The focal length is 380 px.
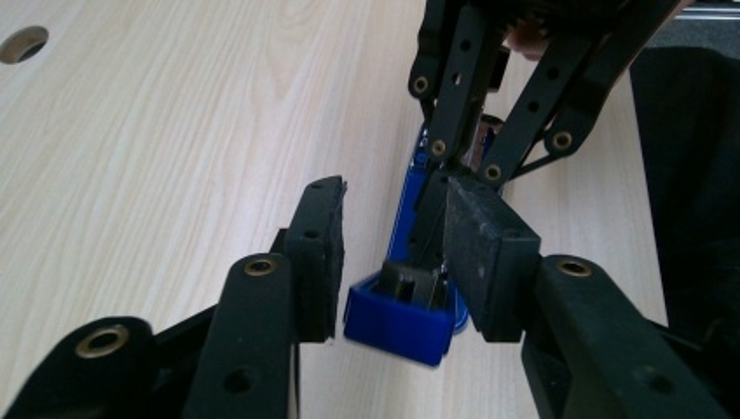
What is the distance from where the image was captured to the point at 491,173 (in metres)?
0.125

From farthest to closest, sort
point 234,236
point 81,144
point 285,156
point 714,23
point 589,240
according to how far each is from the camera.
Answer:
point 714,23 → point 81,144 → point 285,156 → point 234,236 → point 589,240

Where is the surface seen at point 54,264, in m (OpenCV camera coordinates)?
(-0.208, 0.036, 0.248)

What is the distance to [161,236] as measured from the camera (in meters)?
0.247

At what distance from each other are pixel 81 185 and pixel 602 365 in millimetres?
331

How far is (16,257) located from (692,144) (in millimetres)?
471

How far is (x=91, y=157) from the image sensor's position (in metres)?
0.282

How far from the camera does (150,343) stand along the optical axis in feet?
0.191

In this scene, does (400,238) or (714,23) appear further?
(714,23)

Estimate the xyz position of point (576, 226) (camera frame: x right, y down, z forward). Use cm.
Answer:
(11.8, 0.9, 21.5)

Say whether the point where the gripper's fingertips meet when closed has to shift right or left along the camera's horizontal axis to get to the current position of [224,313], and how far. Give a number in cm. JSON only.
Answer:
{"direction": "left", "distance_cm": 3.3}

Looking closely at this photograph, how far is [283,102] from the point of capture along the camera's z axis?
0.924 ft

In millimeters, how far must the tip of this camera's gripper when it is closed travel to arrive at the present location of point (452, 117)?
41

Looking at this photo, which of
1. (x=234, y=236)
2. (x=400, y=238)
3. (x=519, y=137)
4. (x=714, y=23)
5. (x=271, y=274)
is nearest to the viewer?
(x=271, y=274)

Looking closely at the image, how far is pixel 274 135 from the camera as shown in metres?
0.269

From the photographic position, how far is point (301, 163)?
25.7cm

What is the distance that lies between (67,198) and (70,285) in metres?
0.069

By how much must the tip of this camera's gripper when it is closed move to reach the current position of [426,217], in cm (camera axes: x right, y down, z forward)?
(1.1, 0.1, 2.7)

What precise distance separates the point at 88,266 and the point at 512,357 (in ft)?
0.865

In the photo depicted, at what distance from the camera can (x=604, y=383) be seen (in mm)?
45

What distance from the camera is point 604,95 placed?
10.5cm

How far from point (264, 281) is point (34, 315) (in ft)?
0.853

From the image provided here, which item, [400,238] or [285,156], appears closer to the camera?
[400,238]

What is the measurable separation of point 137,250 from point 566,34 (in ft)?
0.854

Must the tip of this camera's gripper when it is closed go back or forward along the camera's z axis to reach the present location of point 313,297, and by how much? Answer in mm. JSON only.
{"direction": "back", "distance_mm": 33}

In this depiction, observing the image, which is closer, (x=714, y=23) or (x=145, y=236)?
(x=145, y=236)

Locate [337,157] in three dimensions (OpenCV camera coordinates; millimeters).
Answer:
(-22, -35, 254)
